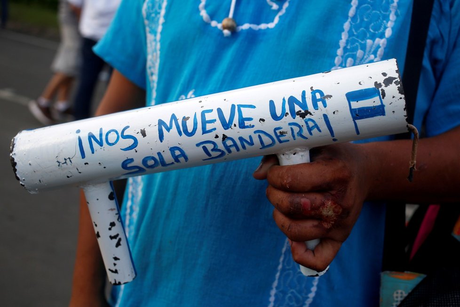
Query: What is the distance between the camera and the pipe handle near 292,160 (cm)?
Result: 59.9 cm.
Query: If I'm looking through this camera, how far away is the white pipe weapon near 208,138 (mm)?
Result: 592 mm.
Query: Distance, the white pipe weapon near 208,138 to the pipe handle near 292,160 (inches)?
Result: 2.8 in.
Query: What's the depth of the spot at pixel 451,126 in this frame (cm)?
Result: 65.6 cm.
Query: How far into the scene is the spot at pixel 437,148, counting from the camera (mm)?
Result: 649 mm.
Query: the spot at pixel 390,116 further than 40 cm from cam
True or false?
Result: True.
